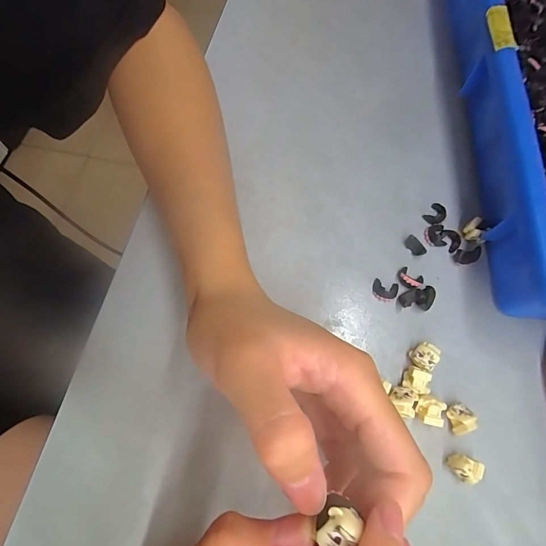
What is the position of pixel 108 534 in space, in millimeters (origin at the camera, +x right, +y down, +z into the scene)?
(-86, 137, 184)

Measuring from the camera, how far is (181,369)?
215 mm

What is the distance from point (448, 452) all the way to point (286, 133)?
0.247 m

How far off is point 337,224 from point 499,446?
16.5 centimetres

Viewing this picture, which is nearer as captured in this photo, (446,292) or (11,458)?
(446,292)

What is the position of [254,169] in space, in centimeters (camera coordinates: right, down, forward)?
(-1.4, -7.8, 26.5)

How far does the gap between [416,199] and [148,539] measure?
0.872 ft

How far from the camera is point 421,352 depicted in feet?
0.685

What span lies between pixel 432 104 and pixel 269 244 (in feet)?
0.606

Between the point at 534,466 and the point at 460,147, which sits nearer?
the point at 534,466

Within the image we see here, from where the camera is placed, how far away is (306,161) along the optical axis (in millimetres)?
272

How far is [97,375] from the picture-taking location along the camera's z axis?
0.682ft

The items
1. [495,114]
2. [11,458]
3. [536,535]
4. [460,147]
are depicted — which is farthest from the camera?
[11,458]

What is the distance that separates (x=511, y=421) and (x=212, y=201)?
21.1 centimetres

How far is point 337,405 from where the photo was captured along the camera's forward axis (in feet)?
0.430

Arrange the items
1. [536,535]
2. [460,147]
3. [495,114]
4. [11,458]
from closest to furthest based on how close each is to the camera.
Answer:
[536,535], [495,114], [460,147], [11,458]

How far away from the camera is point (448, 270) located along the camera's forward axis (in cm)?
23.7

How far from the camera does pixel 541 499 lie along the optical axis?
0.192 m

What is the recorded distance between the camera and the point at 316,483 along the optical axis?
109mm

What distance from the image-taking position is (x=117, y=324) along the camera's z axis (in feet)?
0.717

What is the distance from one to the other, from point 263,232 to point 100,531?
193mm

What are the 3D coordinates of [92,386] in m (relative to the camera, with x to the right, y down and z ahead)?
(-0.106, 0.067, 0.205)
